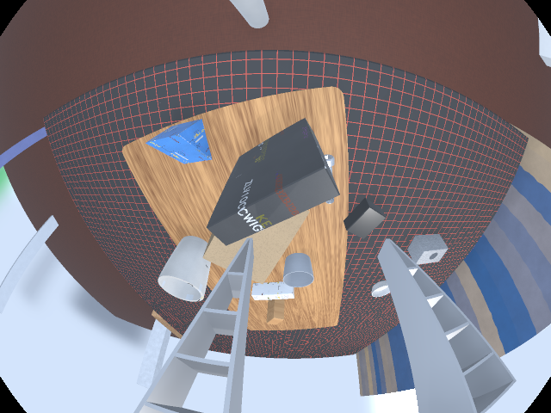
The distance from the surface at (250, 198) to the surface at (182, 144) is 12 centimeters.
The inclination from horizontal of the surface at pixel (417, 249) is 90°.
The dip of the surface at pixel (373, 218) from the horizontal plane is 0°.
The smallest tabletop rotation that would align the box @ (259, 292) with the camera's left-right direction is 11°.
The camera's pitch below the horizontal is 53°.
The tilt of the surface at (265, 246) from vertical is 61°.
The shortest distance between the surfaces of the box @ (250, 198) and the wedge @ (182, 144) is 4 centimeters.
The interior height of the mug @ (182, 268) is 9 centimeters.
